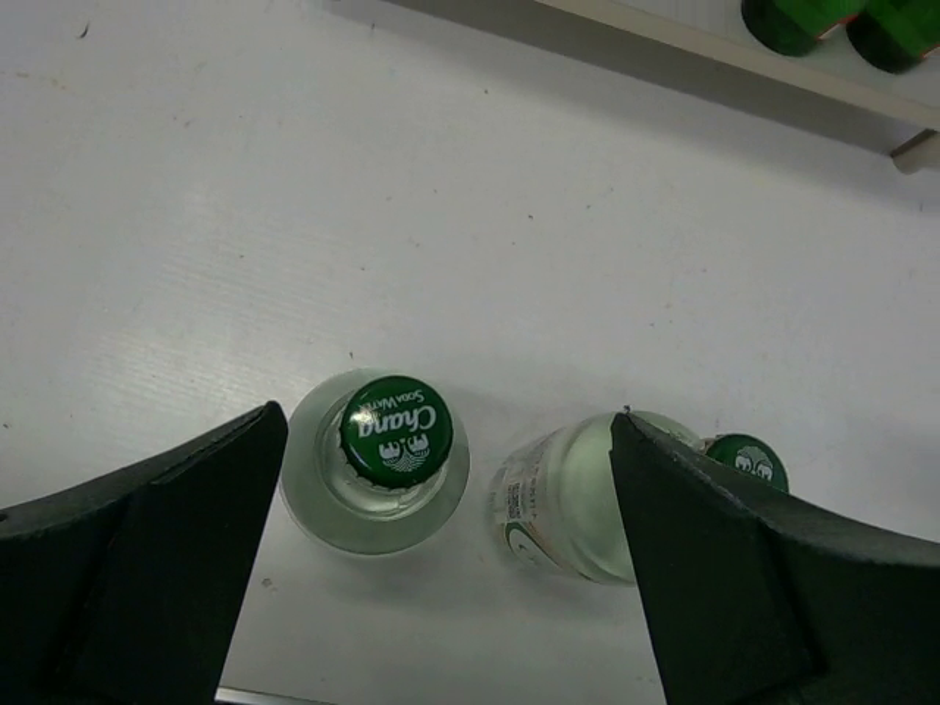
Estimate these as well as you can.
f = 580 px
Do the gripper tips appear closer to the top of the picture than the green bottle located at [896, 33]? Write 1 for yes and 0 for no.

0

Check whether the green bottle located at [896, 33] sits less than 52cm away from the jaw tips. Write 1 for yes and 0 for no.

1

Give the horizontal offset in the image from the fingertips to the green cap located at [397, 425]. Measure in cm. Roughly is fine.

1cm left

